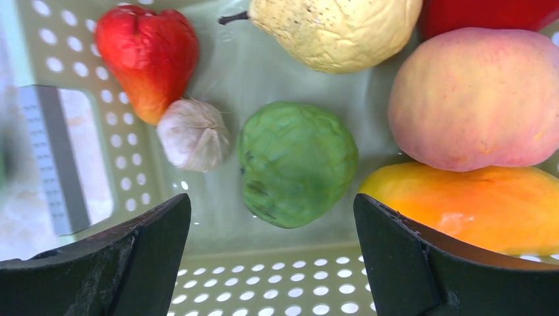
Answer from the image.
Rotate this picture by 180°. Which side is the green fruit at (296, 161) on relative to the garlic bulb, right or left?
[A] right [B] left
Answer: B
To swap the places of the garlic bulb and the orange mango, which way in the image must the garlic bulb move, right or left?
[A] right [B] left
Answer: A
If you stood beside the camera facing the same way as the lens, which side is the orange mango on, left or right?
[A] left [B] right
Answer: B
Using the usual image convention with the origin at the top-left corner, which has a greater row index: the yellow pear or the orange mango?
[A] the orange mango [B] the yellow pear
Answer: A
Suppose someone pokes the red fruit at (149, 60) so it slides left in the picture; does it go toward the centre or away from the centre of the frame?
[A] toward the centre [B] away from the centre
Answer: B
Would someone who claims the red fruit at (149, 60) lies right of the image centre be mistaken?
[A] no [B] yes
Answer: B
